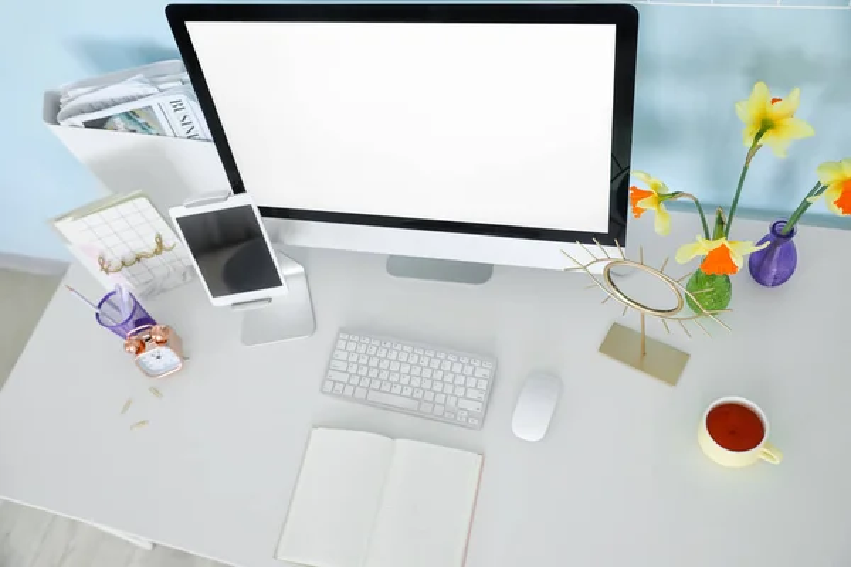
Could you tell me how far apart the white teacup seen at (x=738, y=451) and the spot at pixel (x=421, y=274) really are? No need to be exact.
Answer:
2 ft.
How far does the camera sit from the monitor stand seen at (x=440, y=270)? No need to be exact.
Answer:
6 ft.
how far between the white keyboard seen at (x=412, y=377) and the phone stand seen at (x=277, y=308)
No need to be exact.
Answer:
1 ft.
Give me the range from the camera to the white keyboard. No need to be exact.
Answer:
6 ft.
